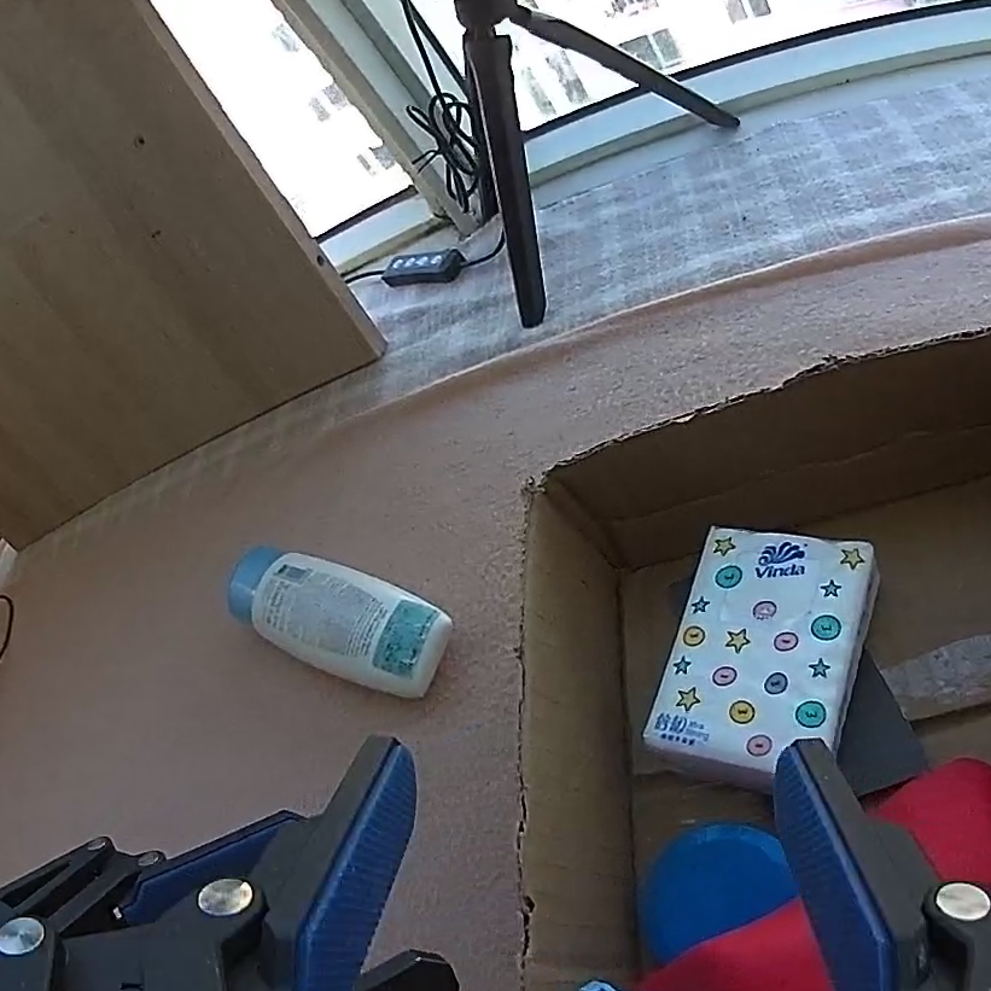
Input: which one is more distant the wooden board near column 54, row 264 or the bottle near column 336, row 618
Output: The wooden board.
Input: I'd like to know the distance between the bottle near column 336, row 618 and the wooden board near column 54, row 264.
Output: 357 mm.
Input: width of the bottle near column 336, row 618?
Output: 46 mm.
